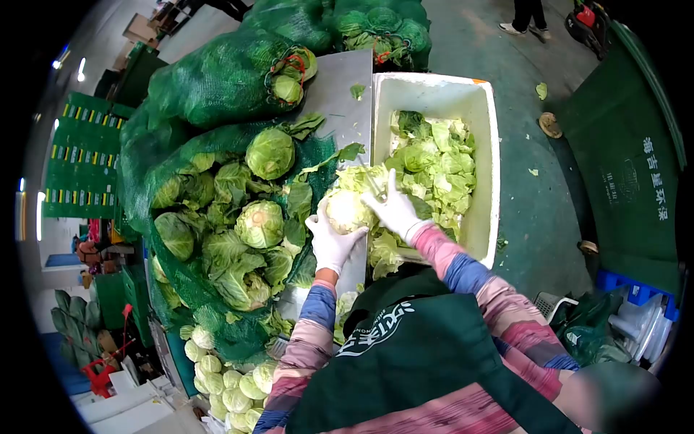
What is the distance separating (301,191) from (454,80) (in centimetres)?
66.0

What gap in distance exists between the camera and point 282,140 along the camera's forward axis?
0.548 metres

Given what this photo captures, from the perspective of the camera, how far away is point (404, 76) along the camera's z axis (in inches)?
26.27

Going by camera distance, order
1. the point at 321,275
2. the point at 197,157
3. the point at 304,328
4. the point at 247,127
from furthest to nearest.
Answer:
the point at 247,127
the point at 197,157
the point at 321,275
the point at 304,328

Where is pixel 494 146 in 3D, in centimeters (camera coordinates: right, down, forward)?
(44.1, -23.7, 58.0)

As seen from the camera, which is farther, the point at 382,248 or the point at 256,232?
the point at 382,248

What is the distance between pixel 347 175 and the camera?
54.3 centimetres

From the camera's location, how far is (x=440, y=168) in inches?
32.31

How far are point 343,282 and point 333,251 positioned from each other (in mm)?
201

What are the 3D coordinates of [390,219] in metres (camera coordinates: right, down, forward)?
(0.065, -0.003, 0.415)

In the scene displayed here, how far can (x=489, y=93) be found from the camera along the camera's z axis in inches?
22.91

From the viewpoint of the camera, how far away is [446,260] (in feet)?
1.169

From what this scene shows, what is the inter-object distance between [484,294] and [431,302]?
0.353ft

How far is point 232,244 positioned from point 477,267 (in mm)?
613

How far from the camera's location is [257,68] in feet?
1.497

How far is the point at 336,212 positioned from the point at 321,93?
0.436 m

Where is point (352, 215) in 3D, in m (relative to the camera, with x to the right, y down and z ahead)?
(-0.008, -0.012, 0.476)

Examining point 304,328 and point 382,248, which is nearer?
point 304,328

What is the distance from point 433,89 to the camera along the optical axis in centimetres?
70.5

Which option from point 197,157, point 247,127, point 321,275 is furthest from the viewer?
point 247,127

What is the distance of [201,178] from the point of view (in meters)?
0.537

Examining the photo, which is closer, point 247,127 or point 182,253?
point 182,253

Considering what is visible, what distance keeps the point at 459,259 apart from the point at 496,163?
1.421 ft
